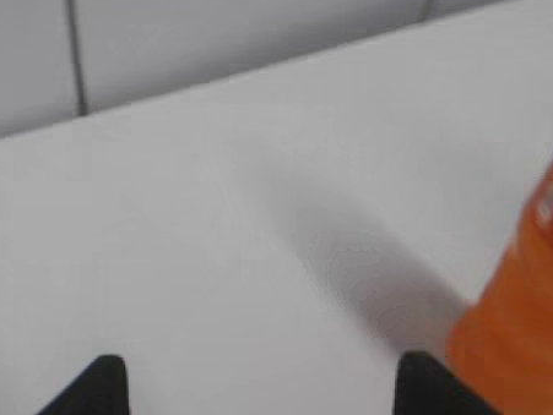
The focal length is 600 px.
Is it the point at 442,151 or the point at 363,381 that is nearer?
the point at 363,381

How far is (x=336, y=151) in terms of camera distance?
422 mm

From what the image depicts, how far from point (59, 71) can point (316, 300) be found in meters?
0.237

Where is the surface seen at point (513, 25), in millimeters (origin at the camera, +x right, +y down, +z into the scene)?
(214, -165, 565)

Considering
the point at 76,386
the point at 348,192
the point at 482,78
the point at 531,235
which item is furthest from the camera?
the point at 482,78

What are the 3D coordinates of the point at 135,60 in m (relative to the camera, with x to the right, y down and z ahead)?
(-0.104, -0.108, 0.442)

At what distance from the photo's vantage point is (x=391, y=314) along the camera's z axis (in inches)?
12.81

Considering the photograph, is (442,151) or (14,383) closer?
(14,383)

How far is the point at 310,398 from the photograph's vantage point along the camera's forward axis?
0.286m

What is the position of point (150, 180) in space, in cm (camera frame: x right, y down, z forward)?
(-8.2, -1.8, 39.0)

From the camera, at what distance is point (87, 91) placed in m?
0.433

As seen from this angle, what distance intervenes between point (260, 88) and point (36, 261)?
0.724 feet

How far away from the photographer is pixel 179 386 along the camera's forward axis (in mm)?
286

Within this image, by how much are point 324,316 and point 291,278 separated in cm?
3.0

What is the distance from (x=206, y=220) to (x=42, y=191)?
0.107 m

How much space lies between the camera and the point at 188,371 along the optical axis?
11.48 inches

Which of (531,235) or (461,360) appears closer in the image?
(531,235)

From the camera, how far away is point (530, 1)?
1.970ft

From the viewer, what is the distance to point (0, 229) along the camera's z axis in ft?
1.152

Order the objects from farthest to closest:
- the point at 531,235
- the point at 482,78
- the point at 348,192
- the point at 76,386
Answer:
1. the point at 482,78
2. the point at 348,192
3. the point at 531,235
4. the point at 76,386

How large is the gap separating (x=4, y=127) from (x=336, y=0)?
0.953ft

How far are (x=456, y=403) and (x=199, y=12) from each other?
1.323 feet

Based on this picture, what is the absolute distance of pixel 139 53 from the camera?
0.439 metres
